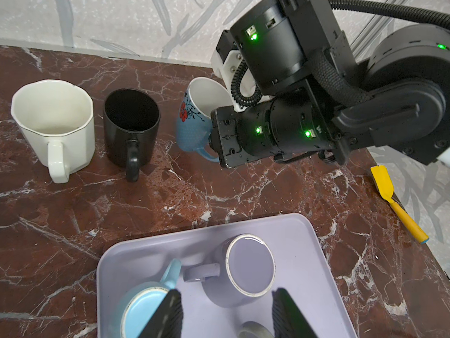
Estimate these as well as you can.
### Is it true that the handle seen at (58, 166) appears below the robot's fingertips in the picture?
nope

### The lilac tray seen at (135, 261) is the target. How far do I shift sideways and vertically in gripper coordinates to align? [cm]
left: 12.9 centimeters, down: 17.8 centimeters

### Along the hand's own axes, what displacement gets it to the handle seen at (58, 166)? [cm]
left: 19.2 centimeters, down: 3.5 centimeters, forward: 18.6 centimeters

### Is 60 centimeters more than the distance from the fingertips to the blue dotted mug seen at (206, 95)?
yep

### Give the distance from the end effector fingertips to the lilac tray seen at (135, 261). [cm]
29.0 centimeters

